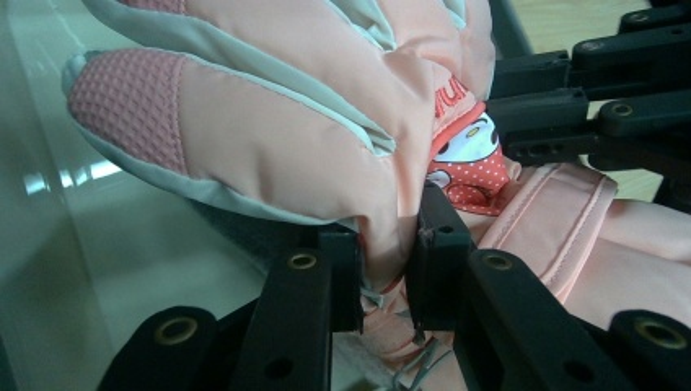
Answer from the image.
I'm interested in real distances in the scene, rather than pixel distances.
What's the distance between the spot at pixel (478, 28) and the spot at pixel (517, 233)? No need to be exact.
=> 52mm
What distance separates the spot at pixel (479, 54) from the camera? No need to be exact.
=> 91mm
Is the spot at pixel (150, 209) more remote from the camera than the spot at pixel (478, 28)? (Y/N)
=> Y
Depth to the spot at pixel (8, 266), please. No need to be exact.
=> 122mm
What is the direct line distance between the spot at pixel (145, 289) and the spot at pixel (8, 266)? No need to be exact.
=> 43mm
At what distance from the camera does the spot at pixel (145, 289) appear? No need to be exact.
=> 139mm
What's the depth to the spot at pixel (2, 134)? No need to be exact.
=> 130mm
